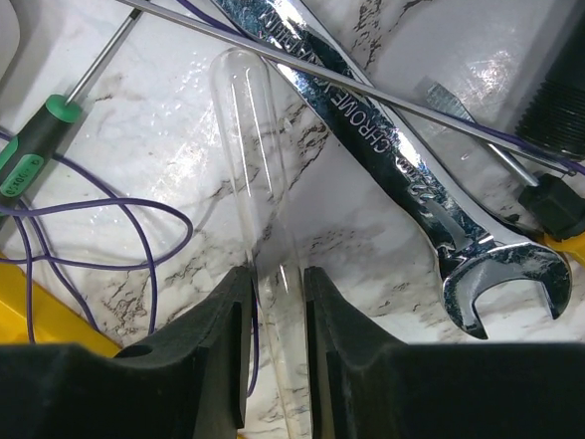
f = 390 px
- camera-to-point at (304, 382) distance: 7in
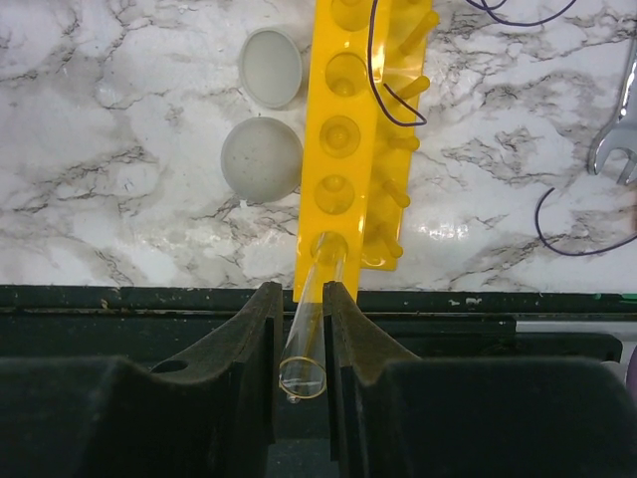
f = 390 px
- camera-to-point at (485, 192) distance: 12in
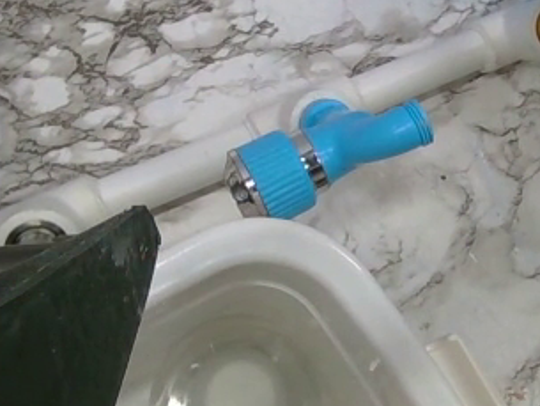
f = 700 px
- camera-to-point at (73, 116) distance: 16in
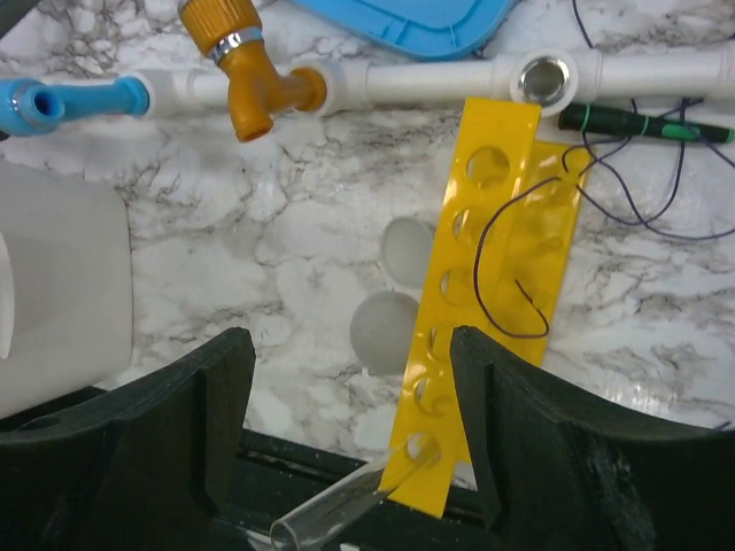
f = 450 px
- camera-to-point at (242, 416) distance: 5in
